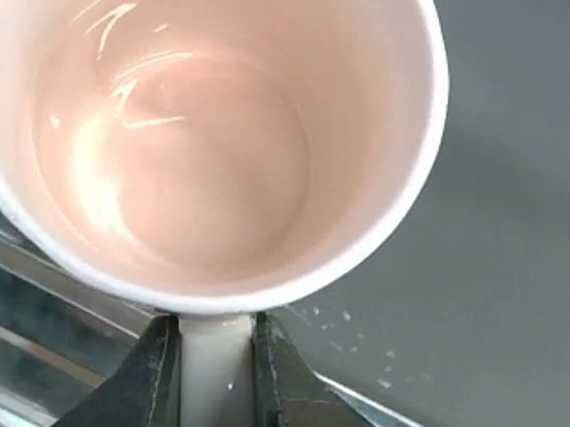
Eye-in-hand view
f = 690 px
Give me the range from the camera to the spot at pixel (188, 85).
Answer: 173mm.
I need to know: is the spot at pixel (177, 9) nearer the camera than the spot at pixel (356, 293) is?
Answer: Yes.
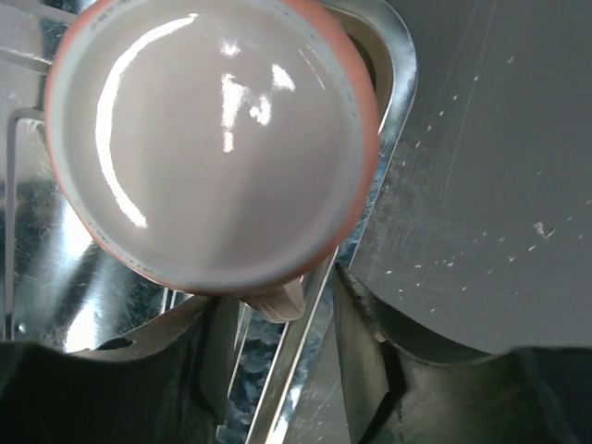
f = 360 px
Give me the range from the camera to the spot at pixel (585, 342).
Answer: 212mm.
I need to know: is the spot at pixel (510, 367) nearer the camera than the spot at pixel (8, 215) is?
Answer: Yes.
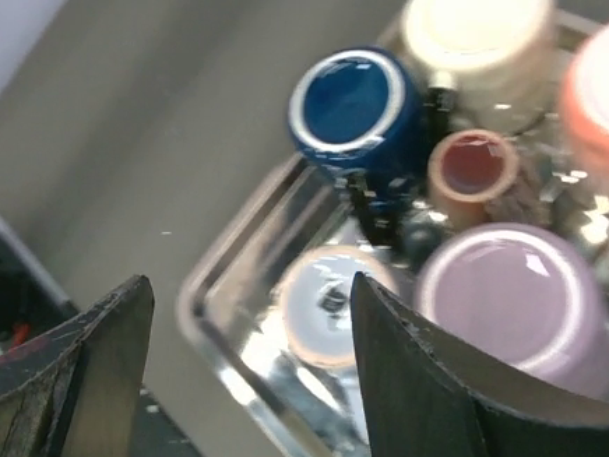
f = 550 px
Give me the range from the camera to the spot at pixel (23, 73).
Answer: 638mm.
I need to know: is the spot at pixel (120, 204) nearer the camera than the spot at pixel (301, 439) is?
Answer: No.
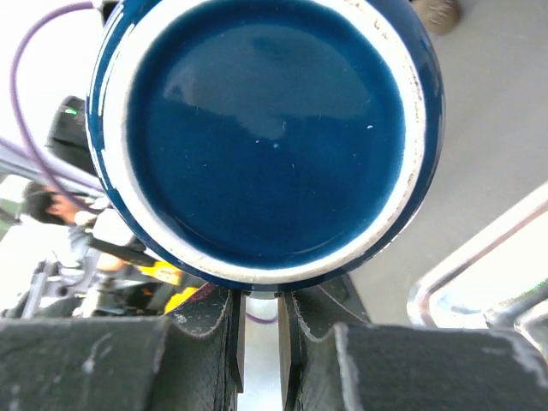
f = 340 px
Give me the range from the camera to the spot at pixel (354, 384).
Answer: 35mm.
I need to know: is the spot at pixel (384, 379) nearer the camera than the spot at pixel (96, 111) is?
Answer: Yes.
